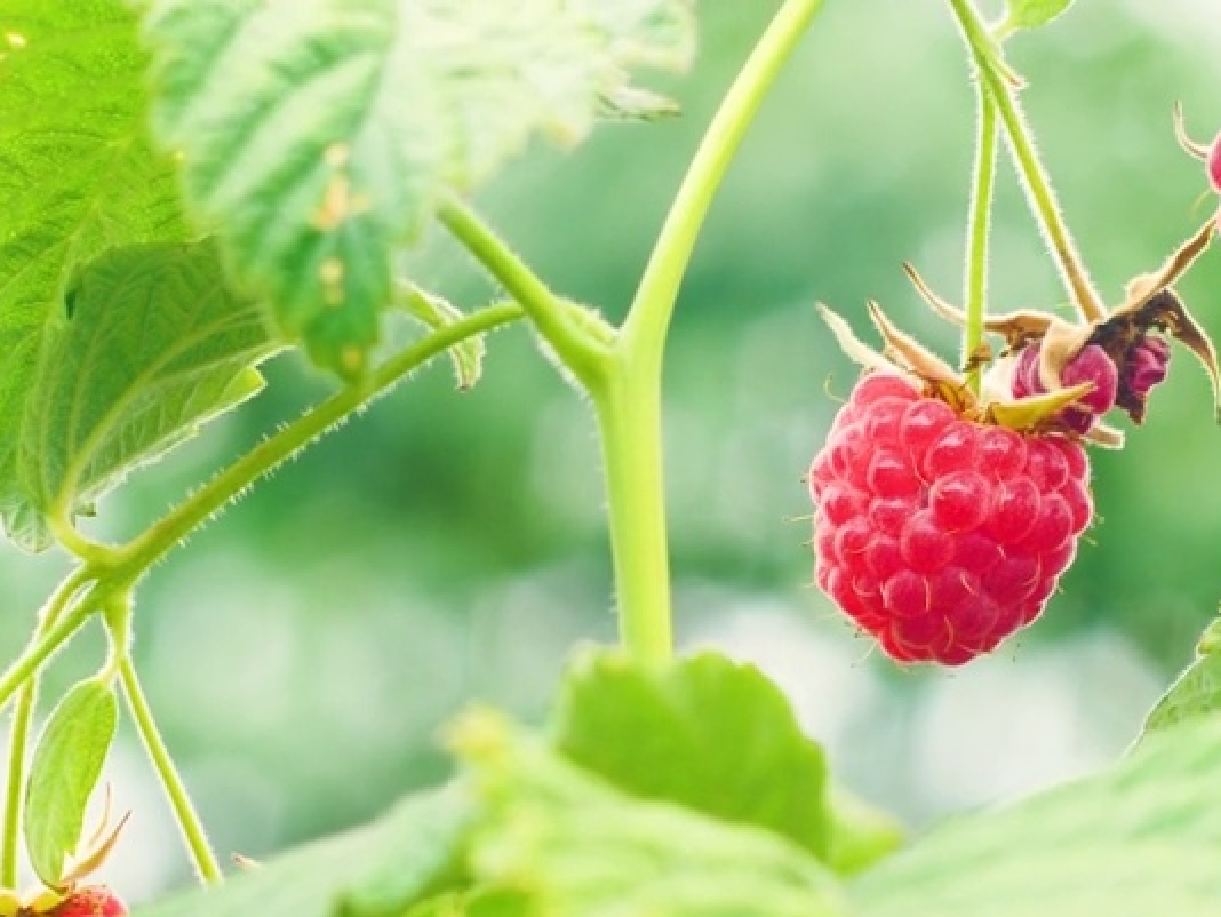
Prompt: Looking at the raspberry seen at (x=943, y=520), how wide is it? Don't use digits.
Response: twenty millimetres

